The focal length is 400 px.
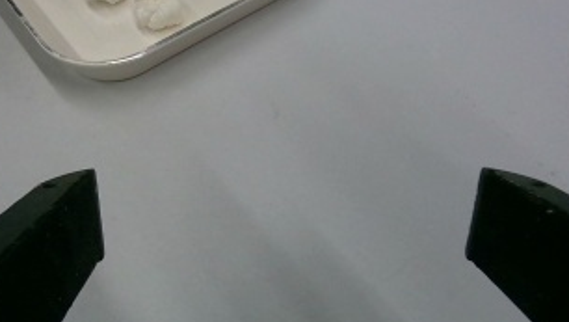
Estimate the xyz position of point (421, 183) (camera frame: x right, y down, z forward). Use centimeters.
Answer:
(5.4, 0.9, 16.7)

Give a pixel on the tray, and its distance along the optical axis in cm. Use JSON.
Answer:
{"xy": [160, 45], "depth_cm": 15.8}

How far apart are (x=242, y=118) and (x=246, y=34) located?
0.159ft

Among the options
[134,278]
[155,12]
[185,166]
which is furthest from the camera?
[155,12]

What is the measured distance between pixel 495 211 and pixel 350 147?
0.271 feet

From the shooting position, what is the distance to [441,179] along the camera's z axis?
169mm

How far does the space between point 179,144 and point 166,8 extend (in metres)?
0.065

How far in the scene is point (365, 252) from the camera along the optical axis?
5.88 inches

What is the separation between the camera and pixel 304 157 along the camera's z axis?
0.165m

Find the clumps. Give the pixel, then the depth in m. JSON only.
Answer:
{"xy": [157, 10], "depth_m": 0.176}

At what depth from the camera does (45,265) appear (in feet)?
0.222

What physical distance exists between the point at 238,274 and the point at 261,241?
0.57 inches

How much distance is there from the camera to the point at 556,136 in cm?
18.9

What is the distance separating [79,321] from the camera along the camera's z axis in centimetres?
12.3

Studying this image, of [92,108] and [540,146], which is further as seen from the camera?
[540,146]

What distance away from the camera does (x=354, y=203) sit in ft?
0.518

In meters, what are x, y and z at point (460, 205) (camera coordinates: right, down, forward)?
(0.068, 0.017, 0.164)

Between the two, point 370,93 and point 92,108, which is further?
point 370,93

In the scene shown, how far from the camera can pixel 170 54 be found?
0.172m
